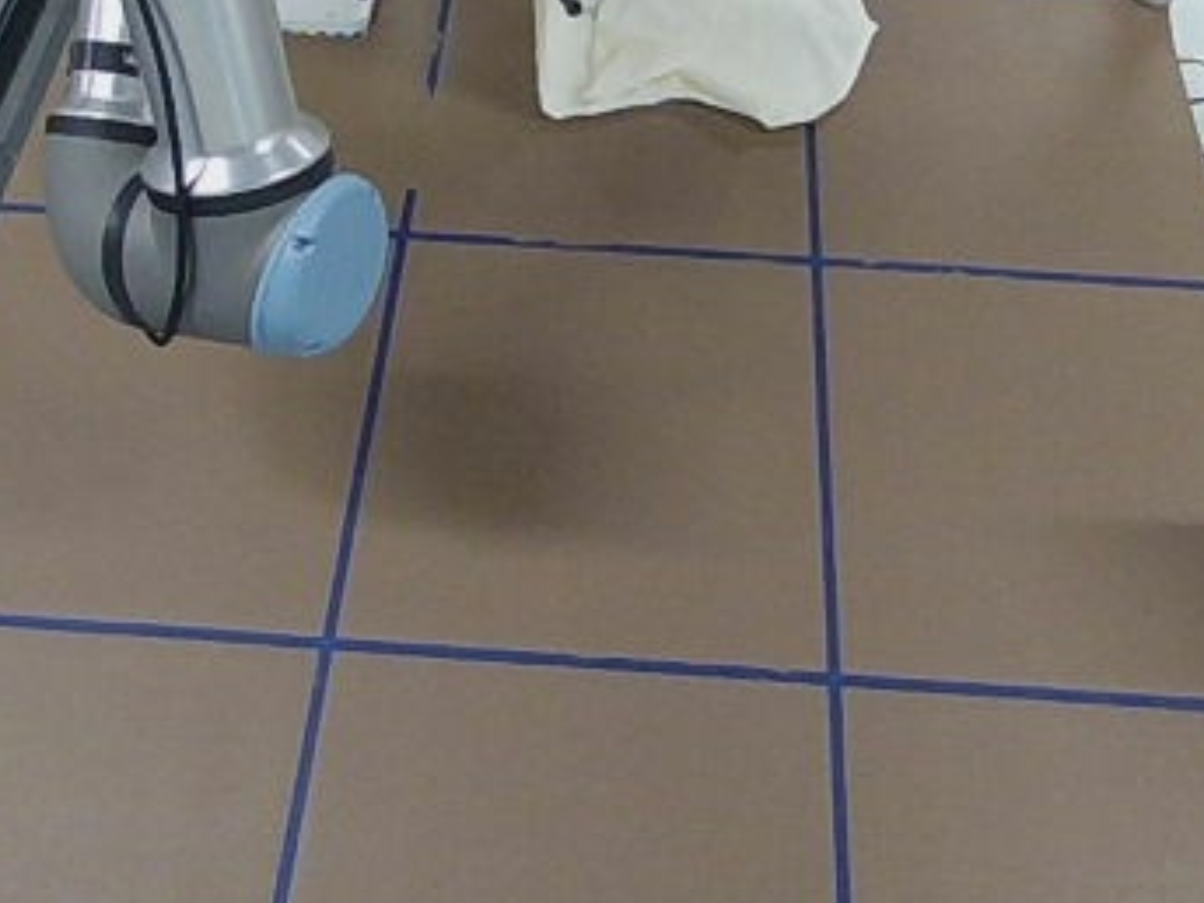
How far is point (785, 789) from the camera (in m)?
0.960
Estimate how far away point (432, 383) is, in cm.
116.0
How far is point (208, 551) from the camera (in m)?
1.066
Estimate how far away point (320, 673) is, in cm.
101.0
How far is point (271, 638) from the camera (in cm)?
102.4
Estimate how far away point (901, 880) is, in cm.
92.6
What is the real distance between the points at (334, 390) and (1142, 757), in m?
0.717
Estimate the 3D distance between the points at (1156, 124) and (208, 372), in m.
0.982
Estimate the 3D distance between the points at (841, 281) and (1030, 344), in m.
0.180
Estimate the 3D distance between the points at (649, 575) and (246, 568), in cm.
33.0
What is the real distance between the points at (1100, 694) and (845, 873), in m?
0.249
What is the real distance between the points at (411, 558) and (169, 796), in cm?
24.9
